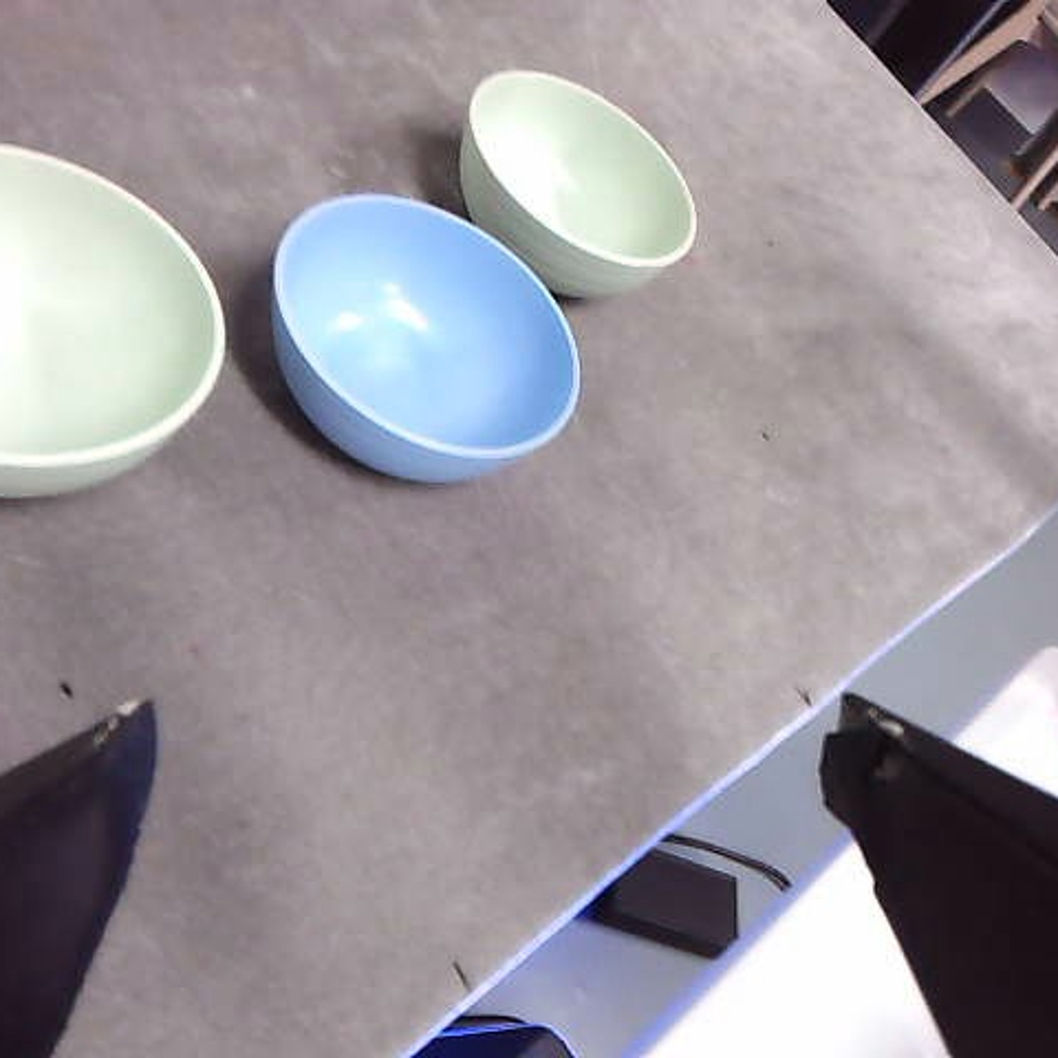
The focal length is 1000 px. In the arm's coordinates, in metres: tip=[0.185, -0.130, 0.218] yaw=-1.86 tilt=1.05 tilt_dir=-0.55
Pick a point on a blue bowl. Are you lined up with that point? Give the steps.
Blue bowl: pixel (426, 336)
Where the gripper would land if lowered straight down: (194, 1031)
Error right in the image ≈ 0.054 m
Error up in the image ≈ 0.304 m
Image right, in the arm's axes = (cos(yaw), sin(yaw)) = (cos(-1.86), sin(-1.86)) = (-0.285, -0.958)
Image up, in the arm's axes = (-sin(yaw), cos(yaw)) = (0.958, -0.285)
Move = error right · image right + error up · image up = 0.054 · (-0.285, -0.958) + 0.304 · (0.958, -0.285) = (0.276, -0.138) m
Goal = tip + move = (0.185, -0.130) + (0.276, -0.138) = (0.461, -0.268) m
Length of the move = √(0.276² + (-0.138)²) = 0.309 m
Lined up (within 0.02 m)? 0.309 ≥ 0.02, so no
